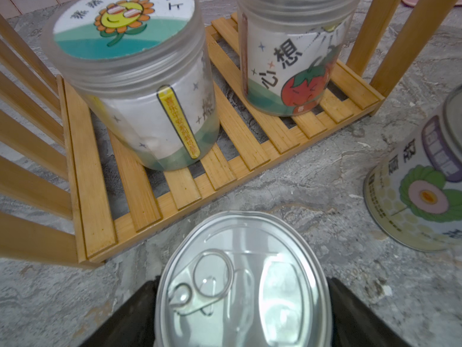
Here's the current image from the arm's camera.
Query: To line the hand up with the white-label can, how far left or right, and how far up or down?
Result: 0.1 centimeters left; 0.9 centimeters up
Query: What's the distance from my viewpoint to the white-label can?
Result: roughly 8.6 centimeters
